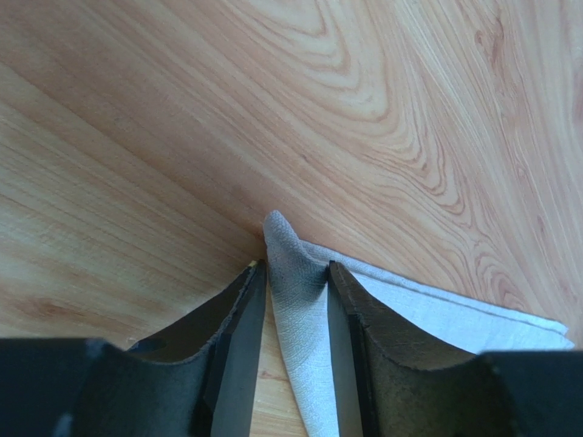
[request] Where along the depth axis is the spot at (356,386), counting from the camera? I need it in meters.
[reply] 0.069 m
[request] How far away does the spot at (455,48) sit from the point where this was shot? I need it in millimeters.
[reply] 195 mm
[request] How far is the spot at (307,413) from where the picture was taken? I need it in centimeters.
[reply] 19.1 cm
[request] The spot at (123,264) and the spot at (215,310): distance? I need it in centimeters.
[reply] 4.2 cm
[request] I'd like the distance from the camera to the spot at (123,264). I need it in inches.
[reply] 4.7 in
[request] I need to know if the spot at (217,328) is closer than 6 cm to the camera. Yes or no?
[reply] no
